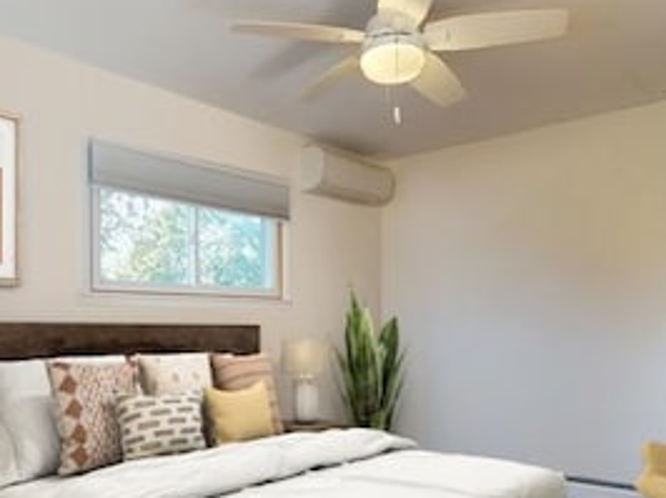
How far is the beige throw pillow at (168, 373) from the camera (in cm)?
345.5
